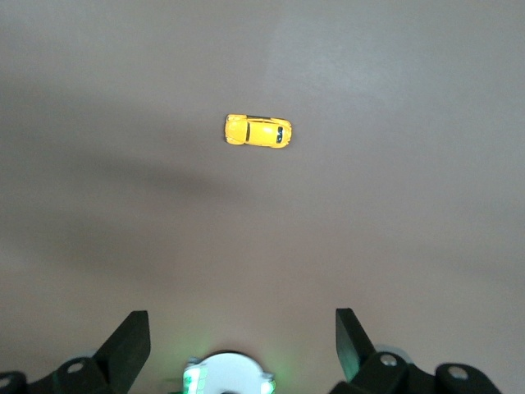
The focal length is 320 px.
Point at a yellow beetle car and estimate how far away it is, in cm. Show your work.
Pixel: (243, 129)
Opposite edges: (225, 128), (292, 134)
Size in pixels = √((292 − 225)² + (134 − 128)²) = 67 px
True size ≈ 10.6 cm
Distance = focal length × true size / size in pixels = 320 × 10.6 / 67 = 50.6 cm
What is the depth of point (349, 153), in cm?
53.3
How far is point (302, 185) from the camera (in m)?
0.55
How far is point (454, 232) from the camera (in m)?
0.58
